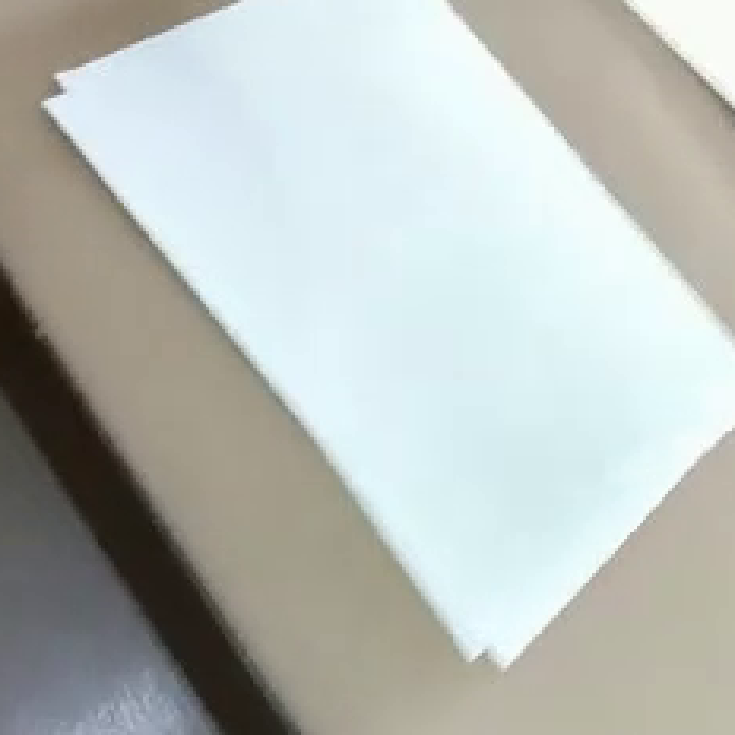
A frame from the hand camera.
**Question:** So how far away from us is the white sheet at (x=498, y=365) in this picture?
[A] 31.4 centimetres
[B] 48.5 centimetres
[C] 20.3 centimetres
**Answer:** B

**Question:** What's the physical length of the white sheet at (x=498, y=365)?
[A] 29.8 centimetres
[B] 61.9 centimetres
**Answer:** A

